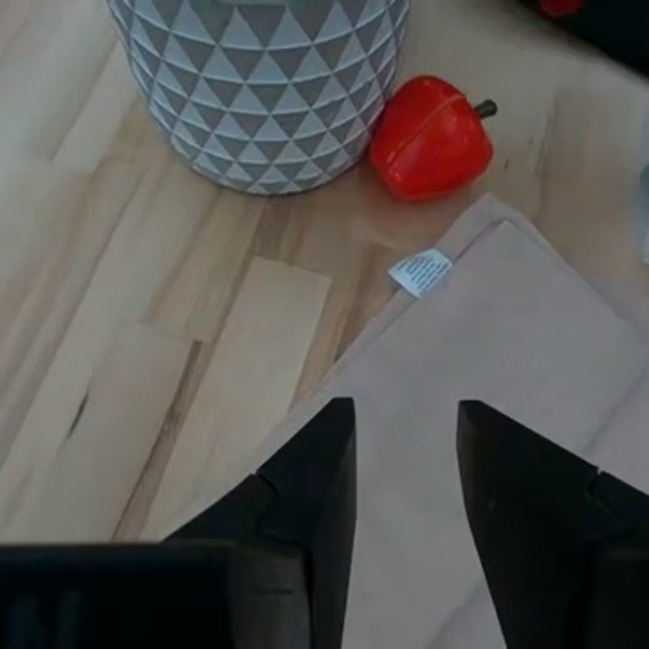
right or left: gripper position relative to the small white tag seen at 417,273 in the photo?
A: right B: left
B
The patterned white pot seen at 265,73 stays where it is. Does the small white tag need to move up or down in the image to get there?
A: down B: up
B
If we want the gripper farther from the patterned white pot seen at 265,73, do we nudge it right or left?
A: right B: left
A
